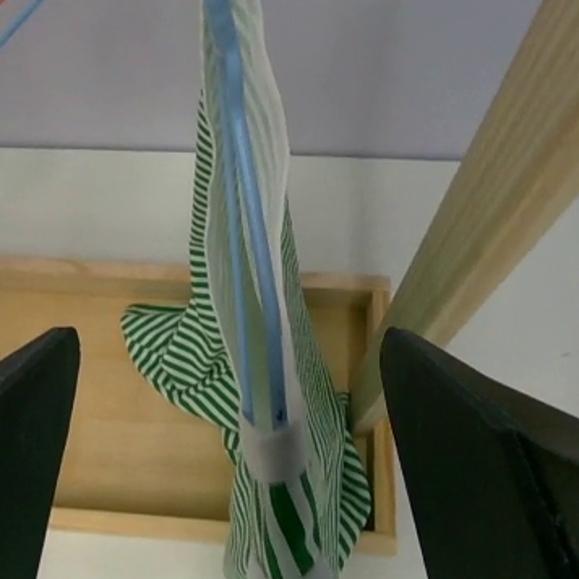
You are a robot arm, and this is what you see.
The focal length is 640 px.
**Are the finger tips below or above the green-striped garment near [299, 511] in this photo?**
Above

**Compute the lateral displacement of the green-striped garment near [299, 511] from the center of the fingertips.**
Right by 0.017 metres

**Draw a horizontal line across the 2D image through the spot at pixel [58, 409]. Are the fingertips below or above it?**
Above

